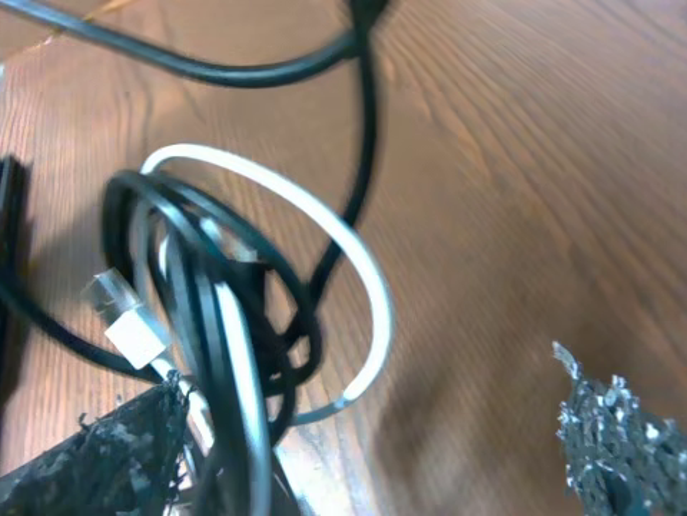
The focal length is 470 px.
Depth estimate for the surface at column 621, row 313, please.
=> Around 25.2 centimeters
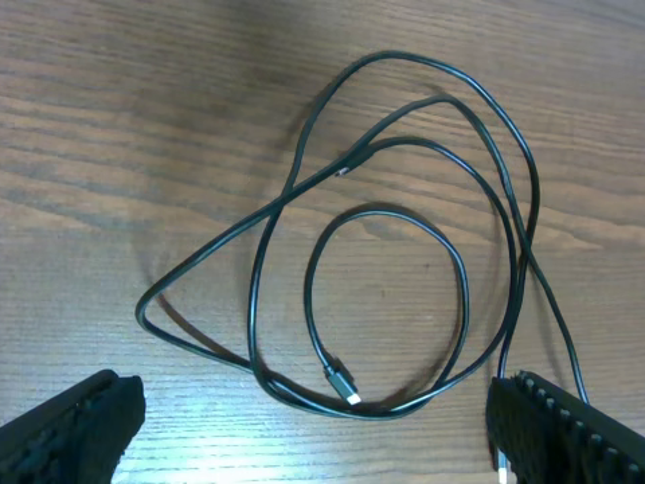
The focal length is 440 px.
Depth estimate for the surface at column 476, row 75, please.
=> Around 32.7 centimeters
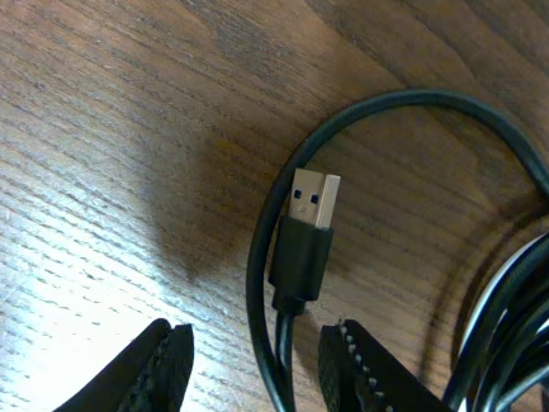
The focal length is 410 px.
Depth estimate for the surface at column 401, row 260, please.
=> Around 12.0 centimeters
